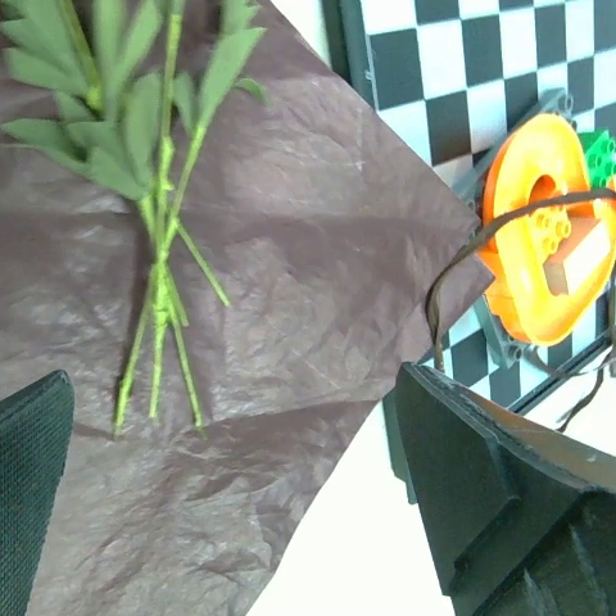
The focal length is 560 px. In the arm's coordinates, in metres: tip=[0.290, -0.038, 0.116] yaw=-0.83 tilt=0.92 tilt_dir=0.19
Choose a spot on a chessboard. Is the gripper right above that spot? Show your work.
Chessboard: pixel (453, 63)
Spot straight below the gripper: (106, 329)
Error right in the picture ≈ 0.187 m
Error up in the picture ≈ 0.131 m
Picture right, in the arm's axes = (cos(yaw), sin(yaw)) = (cos(-0.83), sin(-0.83)) = (0.675, -0.738)
Picture up, in the arm's axes = (-sin(yaw), cos(yaw)) = (0.738, 0.675)
Move = error right * picture right + error up * picture up = 0.187 * (0.675, -0.738) + 0.131 * (0.738, 0.675) = (0.223, -0.050) m
New position = tip + move = (0.290, -0.038) + (0.223, -0.050) = (0.513, -0.088) m
Length of the move = sqrt(0.223^2 + (-0.050)^2) = 0.229 m
Lined up (within 0.02 m)? 0.229 >= 0.02, so no
